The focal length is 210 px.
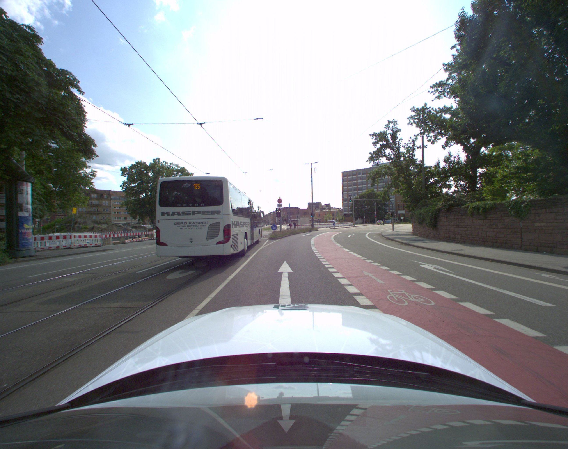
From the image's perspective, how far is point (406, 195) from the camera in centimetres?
2792

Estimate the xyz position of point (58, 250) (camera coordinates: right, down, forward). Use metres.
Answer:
(-16.30, 1.92, 15.08)

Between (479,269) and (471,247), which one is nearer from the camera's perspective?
(479,269)

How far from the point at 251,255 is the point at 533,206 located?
13209 millimetres

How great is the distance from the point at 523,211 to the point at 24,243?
25.2 metres

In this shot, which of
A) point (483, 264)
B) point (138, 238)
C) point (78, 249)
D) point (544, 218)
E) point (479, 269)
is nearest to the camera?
point (479, 269)

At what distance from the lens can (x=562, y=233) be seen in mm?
8753

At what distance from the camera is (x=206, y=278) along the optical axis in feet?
20.1

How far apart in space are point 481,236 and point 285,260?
12.0m

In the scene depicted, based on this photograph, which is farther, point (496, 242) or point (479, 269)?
point (496, 242)

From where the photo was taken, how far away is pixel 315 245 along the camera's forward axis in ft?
48.5

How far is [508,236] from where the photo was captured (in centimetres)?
1093

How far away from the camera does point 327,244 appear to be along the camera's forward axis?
15.7 meters

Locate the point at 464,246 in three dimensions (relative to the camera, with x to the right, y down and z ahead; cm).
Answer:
(1032, 134, 1245)

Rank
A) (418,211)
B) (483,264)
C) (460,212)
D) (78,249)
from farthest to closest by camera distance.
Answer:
1. (418,211)
2. (78,249)
3. (460,212)
4. (483,264)

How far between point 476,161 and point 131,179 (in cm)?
6983

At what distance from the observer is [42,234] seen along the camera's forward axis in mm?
14371

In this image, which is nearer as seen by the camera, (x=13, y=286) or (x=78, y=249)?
(x=13, y=286)

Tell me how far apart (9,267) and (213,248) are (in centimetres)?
929

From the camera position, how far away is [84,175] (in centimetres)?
2827

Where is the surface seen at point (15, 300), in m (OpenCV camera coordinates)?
(-5.84, 1.62, 4.55)

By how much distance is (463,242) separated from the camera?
13.8 m

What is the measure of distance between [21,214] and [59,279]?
29.3 ft
